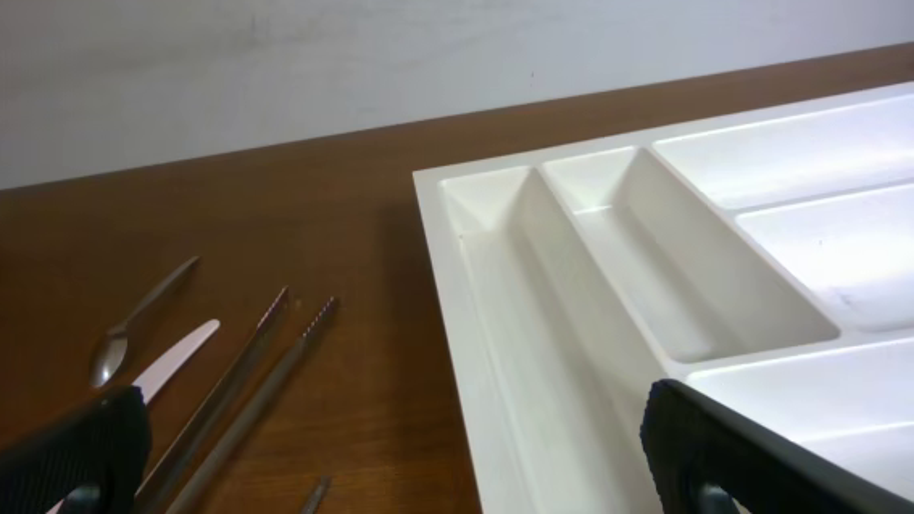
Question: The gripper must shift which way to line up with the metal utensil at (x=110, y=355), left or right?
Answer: That's left.

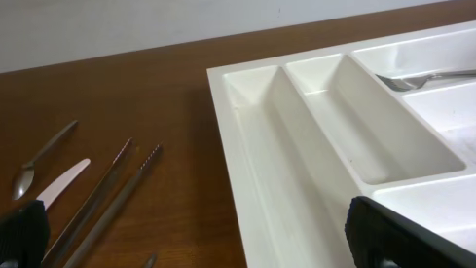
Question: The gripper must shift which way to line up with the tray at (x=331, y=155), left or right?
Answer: That's right.

